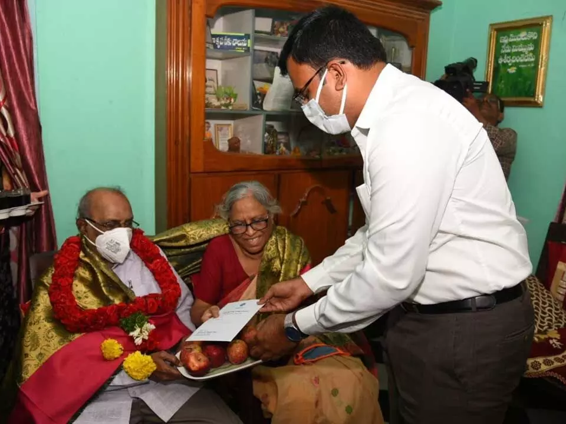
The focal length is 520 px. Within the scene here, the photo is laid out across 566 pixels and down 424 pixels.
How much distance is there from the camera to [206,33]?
258 cm

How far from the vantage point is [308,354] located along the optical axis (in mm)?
1964

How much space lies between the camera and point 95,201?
79.7 inches

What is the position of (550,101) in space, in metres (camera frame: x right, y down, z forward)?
(1.55, -0.64, 2.97)

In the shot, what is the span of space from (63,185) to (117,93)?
54 cm

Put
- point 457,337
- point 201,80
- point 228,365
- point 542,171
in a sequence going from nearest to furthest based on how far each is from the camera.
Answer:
point 457,337 → point 228,365 → point 201,80 → point 542,171

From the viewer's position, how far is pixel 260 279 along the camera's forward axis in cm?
215

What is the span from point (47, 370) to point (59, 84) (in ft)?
4.53

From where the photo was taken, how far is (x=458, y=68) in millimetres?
3043

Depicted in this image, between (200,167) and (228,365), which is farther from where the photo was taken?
(200,167)

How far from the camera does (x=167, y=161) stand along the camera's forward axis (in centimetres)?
257

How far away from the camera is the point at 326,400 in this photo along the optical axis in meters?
1.82

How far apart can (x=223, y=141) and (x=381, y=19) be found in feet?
3.84

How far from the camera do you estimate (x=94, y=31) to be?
97.8 inches

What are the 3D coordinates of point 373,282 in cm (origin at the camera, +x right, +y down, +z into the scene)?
(20, 16, 114)

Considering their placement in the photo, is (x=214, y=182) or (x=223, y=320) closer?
(x=223, y=320)

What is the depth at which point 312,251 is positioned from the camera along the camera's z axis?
313 cm

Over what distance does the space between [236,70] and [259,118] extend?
28 cm

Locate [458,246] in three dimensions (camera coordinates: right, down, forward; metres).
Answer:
(0.41, 0.08, 1.19)

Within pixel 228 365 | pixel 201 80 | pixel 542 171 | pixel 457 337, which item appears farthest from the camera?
pixel 542 171

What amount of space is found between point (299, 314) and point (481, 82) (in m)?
2.33

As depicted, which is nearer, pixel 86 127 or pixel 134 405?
pixel 134 405

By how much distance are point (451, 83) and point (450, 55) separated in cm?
67
